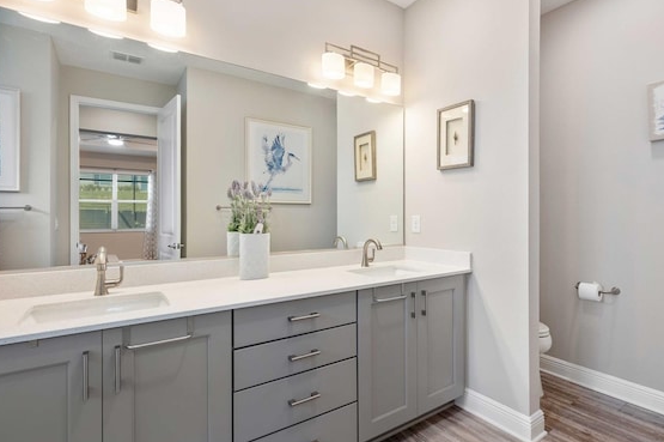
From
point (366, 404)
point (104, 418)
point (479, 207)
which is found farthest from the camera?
point (479, 207)

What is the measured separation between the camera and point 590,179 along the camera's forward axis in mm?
2425

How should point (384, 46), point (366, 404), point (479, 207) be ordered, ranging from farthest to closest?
point (384, 46), point (479, 207), point (366, 404)

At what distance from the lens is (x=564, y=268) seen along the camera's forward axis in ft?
8.48

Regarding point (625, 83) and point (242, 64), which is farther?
point (625, 83)

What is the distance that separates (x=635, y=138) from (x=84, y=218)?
3172 millimetres

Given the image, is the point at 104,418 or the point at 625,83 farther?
the point at 625,83

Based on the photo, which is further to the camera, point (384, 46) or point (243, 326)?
point (384, 46)

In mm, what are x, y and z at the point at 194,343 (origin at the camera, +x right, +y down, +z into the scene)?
(-503, 444, 1274)

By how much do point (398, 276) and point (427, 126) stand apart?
3.66 feet

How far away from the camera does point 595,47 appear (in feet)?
7.80

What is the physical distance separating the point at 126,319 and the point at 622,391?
2923 millimetres

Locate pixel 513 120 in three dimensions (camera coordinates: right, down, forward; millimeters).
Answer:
(1019, -565, 1922)

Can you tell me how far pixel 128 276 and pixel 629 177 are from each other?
2984 millimetres

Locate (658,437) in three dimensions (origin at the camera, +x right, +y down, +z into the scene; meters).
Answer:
(1.75, 1.16, 1.90)

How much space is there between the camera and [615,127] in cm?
230

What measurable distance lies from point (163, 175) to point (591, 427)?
2.73m

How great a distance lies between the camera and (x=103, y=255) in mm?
1428

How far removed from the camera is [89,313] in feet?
4.50

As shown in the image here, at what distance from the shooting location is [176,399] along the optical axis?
1.24m

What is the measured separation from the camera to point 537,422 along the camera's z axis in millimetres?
1915

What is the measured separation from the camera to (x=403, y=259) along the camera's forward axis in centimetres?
255

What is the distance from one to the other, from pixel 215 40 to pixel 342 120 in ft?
3.02
